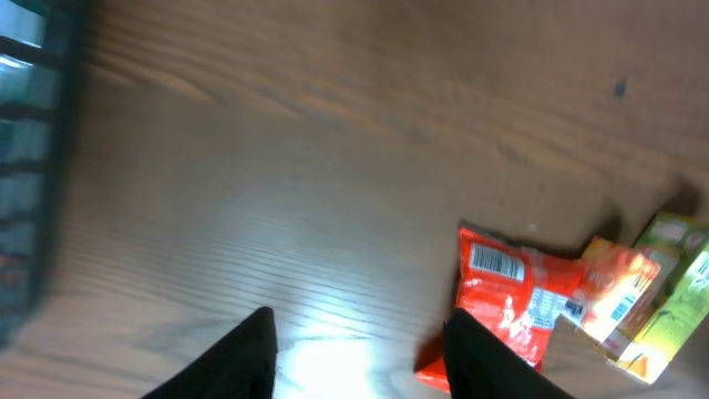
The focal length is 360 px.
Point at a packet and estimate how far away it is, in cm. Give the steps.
Location: (622, 272)
Edge pixels: (577, 325), (630, 249)
Size in pixels = sqrt((630 - 577)^2 + (325 - 249)^2) = 93 px
Real size ≈ 7.3 cm
Distance from the camera = focal length * real size / size in pixels = 360 * 7.3 / 93 = 28.3 cm
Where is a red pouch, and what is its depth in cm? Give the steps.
Location: (517, 284)
Edge pixels: (460, 272), (558, 315)
Size in pixels = sqrt((558 - 460)^2 + (315 - 272)^2) = 107 px
Real size ≈ 8.4 cm
Distance from the camera = focal length * real size / size in pixels = 360 * 8.4 / 107 = 28.3 cm
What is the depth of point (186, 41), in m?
0.282
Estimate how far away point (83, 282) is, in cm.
30.9
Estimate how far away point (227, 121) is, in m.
0.294
